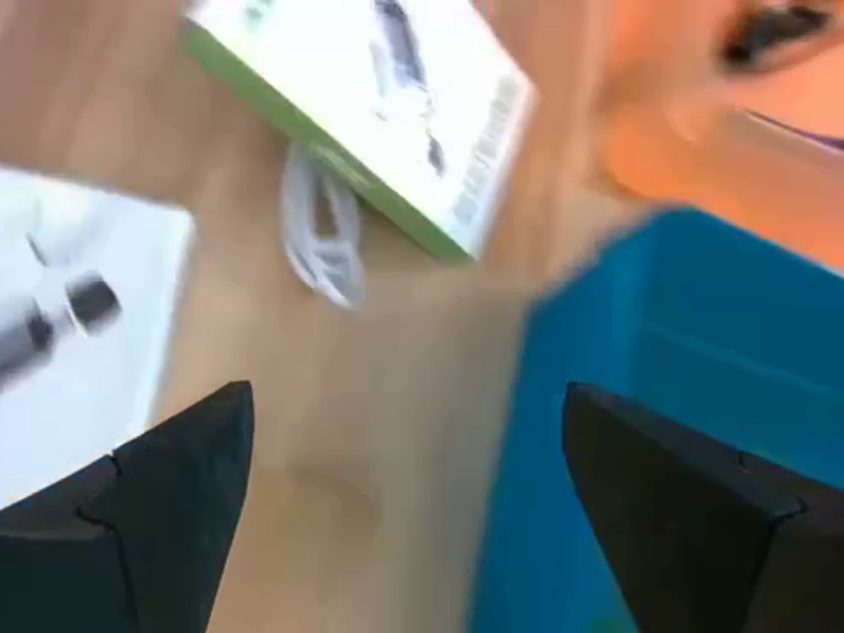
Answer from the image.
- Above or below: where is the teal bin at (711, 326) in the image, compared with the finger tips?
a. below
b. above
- b
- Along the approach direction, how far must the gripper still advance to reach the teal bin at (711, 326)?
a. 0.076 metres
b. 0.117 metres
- b
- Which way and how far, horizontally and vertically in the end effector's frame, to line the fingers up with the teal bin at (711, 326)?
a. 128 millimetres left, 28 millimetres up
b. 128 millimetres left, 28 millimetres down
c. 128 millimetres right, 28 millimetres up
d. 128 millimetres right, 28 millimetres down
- d
